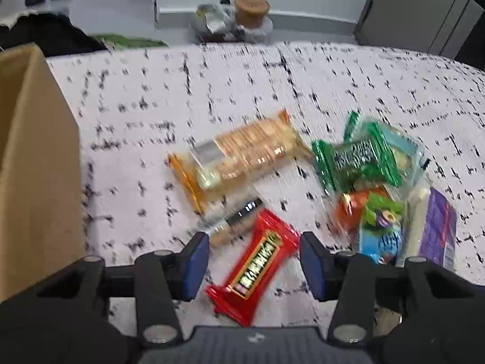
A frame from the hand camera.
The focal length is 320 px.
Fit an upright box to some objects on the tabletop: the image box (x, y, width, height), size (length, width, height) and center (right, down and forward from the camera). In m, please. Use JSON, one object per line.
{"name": "red candy bar", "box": [206, 209, 94, 118], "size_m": [0.067, 0.030, 0.015], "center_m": [0.007, 0.052, 0.190]}
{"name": "orange snack package", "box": [168, 109, 144, 105], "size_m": [0.093, 0.040, 0.021], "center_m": [0.000, -0.014, 0.230]}

